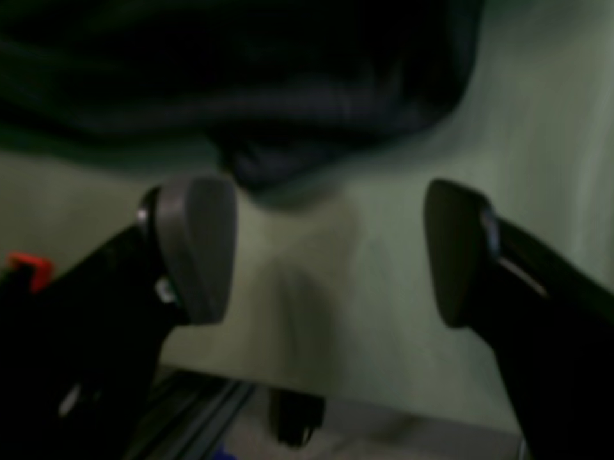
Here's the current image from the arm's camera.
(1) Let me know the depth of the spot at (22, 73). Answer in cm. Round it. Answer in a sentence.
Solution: The camera sees the spot at (22, 73) at a depth of 17 centimeters.
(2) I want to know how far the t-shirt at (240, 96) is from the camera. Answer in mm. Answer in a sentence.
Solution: The camera sees the t-shirt at (240, 96) at a depth of 157 millimeters.
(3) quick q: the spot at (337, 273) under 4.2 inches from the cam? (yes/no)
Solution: no
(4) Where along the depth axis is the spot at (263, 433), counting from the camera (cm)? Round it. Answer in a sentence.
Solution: Looking through the camera, the spot at (263, 433) is about 93 centimeters away.
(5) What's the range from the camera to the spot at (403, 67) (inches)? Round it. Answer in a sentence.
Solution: The spot at (403, 67) sits 6 inches from the camera.
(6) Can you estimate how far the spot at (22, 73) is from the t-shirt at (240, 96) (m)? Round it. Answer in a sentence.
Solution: The spot at (22, 73) lies at a distance from the t-shirt at (240, 96) of about 0.10 meters.
